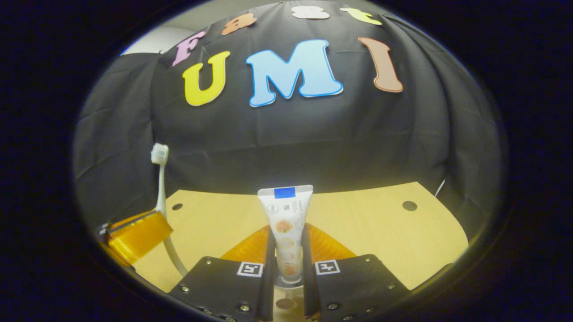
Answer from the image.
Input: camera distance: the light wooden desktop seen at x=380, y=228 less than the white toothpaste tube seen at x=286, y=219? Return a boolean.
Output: False
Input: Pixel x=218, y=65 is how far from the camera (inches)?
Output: 17.2 in.
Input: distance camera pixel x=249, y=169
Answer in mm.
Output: 572 mm.
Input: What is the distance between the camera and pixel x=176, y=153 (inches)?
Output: 23.7 in.
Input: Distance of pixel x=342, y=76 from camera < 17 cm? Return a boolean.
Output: False
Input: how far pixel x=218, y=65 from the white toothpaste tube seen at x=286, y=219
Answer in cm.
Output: 72.4 cm.
